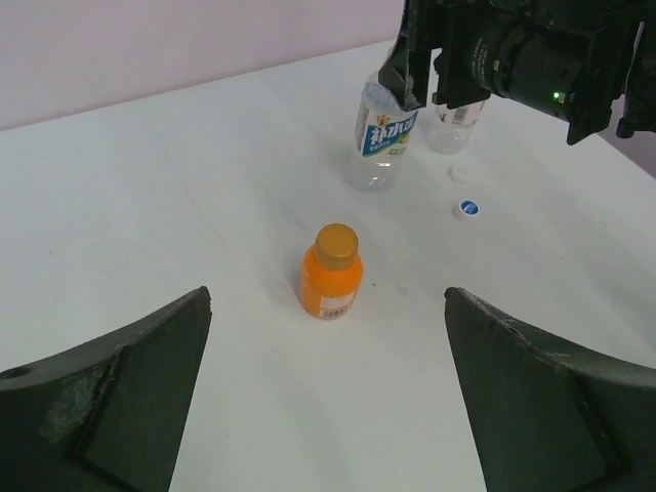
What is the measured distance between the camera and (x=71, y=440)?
0.231 feet

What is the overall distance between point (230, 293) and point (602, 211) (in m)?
0.545

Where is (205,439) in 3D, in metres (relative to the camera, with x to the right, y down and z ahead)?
(-0.119, 0.180, 0.376)

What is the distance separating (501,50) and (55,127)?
0.604 m

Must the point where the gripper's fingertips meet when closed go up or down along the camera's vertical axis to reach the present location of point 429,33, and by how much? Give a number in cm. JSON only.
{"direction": "up", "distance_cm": 19.0}

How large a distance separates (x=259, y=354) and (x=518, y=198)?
0.429 metres

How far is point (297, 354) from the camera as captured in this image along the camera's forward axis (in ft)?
1.410

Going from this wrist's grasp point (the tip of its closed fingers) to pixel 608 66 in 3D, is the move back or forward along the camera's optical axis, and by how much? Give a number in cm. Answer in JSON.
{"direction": "forward", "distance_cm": 9.1}

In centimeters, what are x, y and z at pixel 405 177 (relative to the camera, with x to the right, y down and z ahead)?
(10.8, -10.5, 58.9)

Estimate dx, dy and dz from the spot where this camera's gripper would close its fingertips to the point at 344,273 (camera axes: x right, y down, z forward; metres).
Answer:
(0.015, 0.005, 0.237)

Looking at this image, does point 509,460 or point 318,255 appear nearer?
point 509,460

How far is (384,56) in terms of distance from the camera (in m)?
0.758

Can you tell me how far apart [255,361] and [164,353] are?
1.071 feet

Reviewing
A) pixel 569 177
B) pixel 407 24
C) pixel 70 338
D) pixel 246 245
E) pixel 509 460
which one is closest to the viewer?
pixel 509 460

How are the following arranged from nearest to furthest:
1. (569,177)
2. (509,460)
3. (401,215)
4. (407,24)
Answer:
(509,460) → (407,24) → (401,215) → (569,177)

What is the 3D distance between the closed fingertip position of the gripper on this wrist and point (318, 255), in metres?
0.230

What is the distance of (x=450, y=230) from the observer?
54.2 centimetres

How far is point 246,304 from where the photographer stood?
1.494 feet

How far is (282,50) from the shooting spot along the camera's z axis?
2.290 feet

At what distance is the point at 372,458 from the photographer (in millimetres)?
381

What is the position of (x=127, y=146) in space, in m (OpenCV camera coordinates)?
(-0.294, -0.149, 0.574)

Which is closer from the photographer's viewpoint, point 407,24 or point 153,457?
point 153,457

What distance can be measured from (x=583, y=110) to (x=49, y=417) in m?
0.309

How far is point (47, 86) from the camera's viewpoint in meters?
0.556

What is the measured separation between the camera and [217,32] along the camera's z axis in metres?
0.617

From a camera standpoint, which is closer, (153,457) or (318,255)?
(153,457)

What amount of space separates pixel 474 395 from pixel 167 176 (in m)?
0.526
